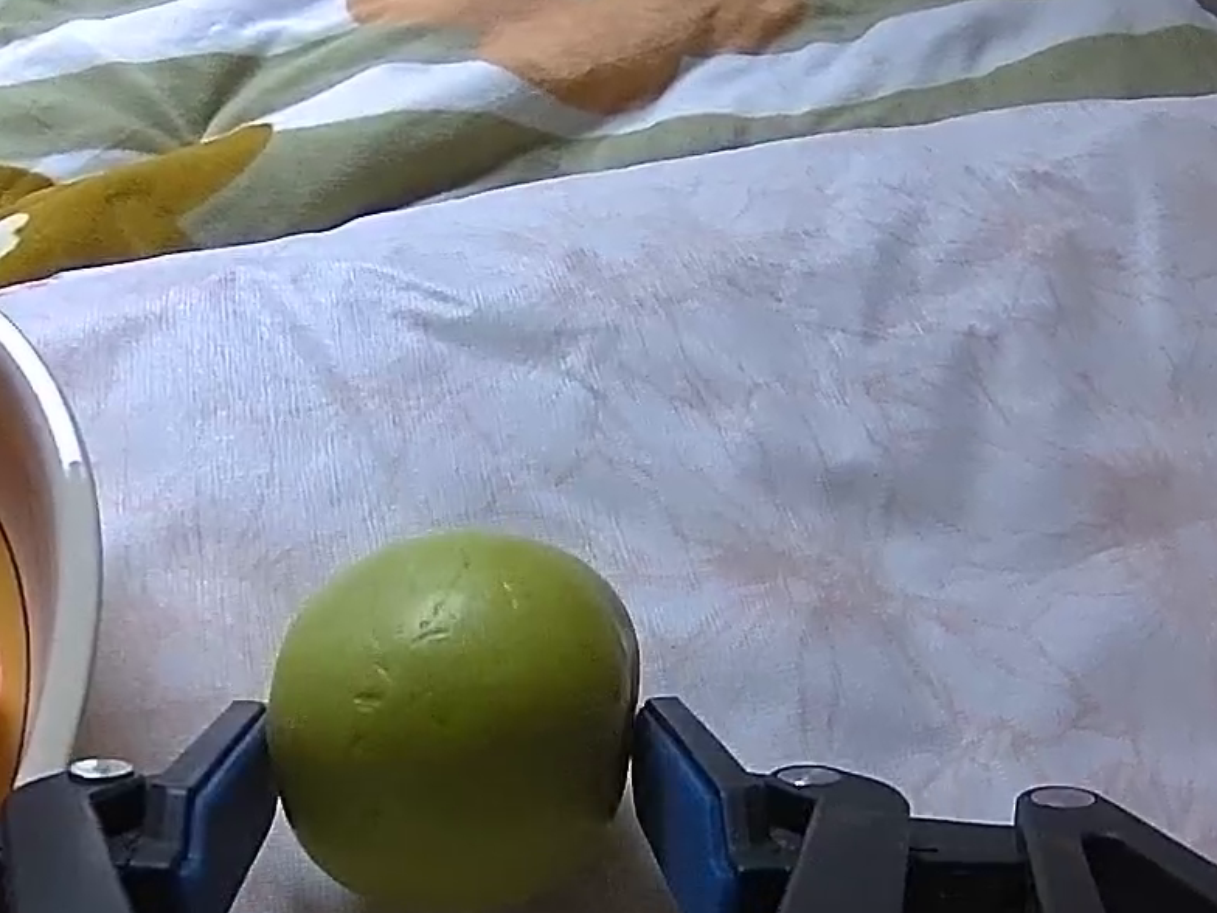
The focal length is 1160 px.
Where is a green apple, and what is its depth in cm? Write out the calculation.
Position in the image: (455, 719)
Edge pixels: (269, 697), (630, 750)
Apparent span = √((630 − 269)² + (750 − 697)²) = 365 px
Real span ≈ 4.3 cm
Depth = focal length × real span ÷ apparent span = 1160 × 4.3 ÷ 365 = 13.7 cm
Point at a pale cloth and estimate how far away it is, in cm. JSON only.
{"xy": [949, 444], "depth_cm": 21.4}
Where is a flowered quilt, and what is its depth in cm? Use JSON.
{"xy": [328, 10], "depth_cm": 69.3}
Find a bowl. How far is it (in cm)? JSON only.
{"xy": [56, 475], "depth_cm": 17.2}
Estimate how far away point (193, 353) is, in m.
0.234
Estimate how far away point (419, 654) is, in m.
0.129
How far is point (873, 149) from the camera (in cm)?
29.4
